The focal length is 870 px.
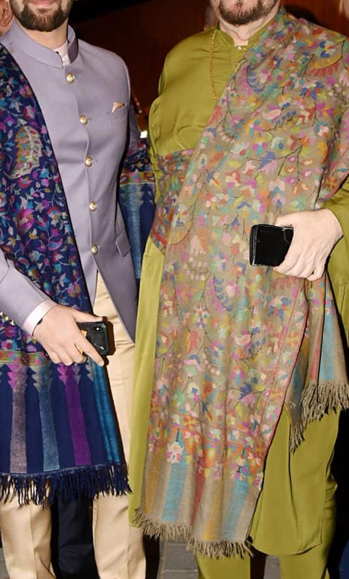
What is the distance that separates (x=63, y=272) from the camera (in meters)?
1.90

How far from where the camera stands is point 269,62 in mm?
1896

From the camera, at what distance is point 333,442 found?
2045 mm

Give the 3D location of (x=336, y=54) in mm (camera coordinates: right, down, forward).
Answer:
(350, -506, 1882)

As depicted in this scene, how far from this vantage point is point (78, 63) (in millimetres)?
2021

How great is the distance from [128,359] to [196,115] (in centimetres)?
60

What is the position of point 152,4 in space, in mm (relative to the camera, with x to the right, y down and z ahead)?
(-363, -4615, 14107)

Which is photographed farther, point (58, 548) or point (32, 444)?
point (58, 548)

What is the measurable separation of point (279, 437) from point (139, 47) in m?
13.3

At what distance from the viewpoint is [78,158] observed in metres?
1.96

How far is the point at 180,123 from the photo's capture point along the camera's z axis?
1.98 metres

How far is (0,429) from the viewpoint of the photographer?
1956 mm

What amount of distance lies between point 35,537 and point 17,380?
41 cm

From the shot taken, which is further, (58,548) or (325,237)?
(58,548)

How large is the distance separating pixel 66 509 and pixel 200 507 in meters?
0.69

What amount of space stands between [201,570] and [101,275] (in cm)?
74

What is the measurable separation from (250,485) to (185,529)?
0.68ft

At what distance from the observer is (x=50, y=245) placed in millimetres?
1890

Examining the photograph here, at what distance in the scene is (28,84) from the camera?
190 centimetres

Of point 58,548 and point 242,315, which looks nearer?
point 242,315

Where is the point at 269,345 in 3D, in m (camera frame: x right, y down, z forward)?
(0.21, 0.12, 1.90)
